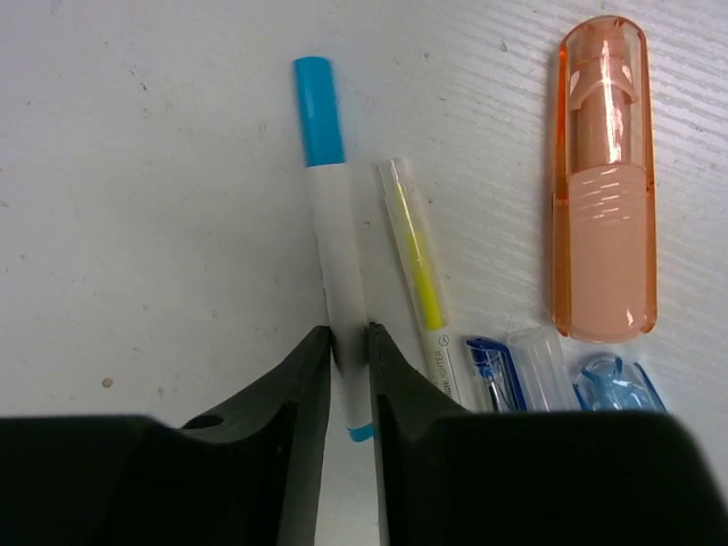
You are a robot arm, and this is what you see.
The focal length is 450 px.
The depth of the surface at (179,303) exceeds that of the surface at (646,364) by 2.8 cm.
